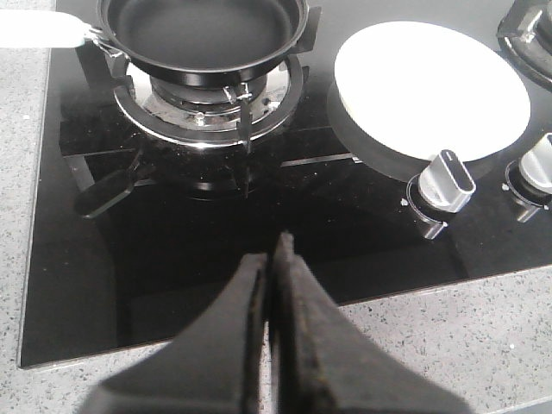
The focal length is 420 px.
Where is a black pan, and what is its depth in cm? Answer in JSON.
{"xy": [205, 43], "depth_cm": 33.8}
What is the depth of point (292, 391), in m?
0.074
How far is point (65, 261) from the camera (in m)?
0.299
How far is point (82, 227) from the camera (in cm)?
31.5
